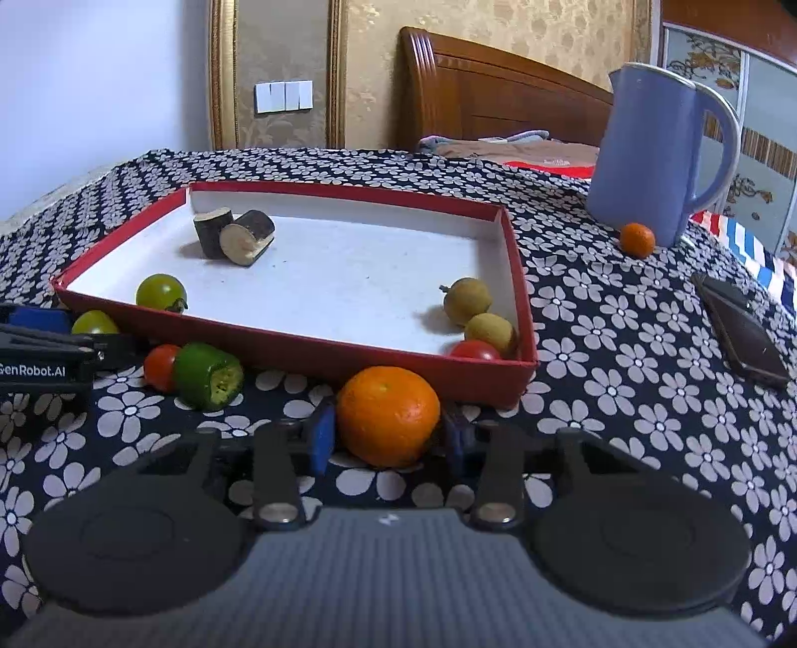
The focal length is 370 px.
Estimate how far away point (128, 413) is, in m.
0.148
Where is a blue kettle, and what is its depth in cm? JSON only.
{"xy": [648, 150], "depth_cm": 34.5}
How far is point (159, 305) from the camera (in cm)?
19.5
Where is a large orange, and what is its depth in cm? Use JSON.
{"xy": [389, 416], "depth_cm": 12.2}
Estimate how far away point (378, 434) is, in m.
0.121
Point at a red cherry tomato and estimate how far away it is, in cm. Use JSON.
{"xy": [161, 367], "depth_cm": 16.2}
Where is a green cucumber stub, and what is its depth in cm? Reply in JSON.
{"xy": [209, 377], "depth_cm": 15.7}
